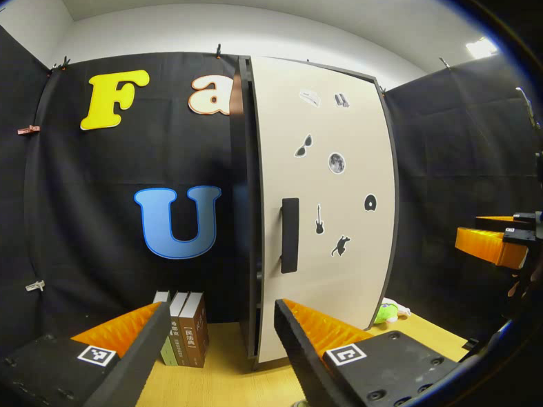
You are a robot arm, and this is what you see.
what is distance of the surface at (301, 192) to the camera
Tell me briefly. About 40.5 centimetres.
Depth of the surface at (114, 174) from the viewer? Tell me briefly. Around 64.8 centimetres.
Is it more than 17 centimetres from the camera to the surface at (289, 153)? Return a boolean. True
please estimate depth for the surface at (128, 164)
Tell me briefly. Somewhere near 66.9 centimetres.
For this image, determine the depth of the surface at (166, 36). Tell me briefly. Roughly 68.9 centimetres.
